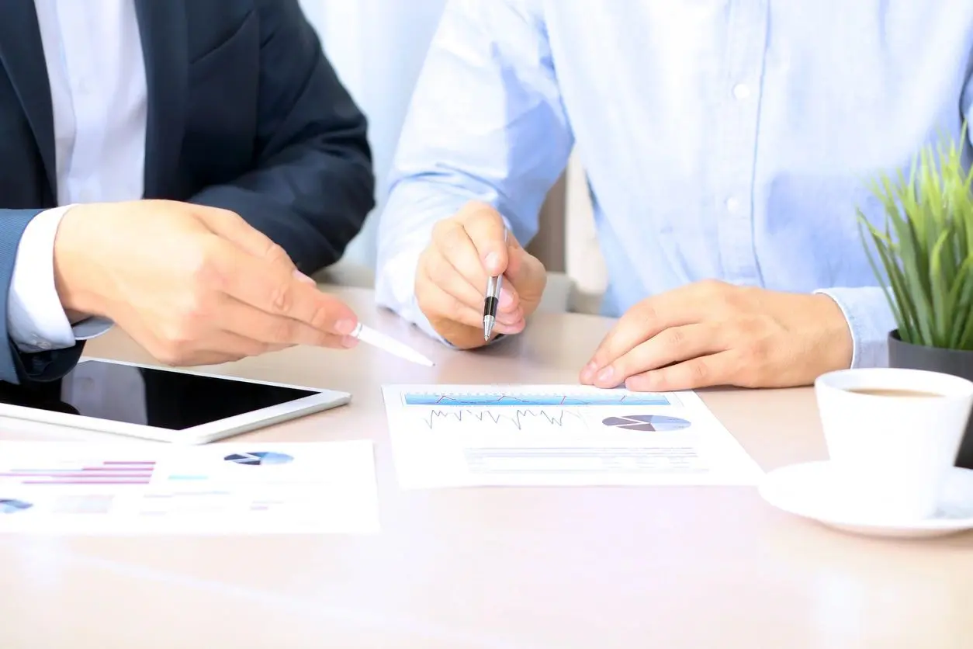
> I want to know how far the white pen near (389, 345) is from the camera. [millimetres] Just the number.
1132
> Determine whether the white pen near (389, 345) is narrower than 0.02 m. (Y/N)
Y
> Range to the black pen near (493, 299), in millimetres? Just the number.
1194
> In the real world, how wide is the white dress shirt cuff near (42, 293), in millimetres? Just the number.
71
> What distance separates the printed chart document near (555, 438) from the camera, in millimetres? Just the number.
1015
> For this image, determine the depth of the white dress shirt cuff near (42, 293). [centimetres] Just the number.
109
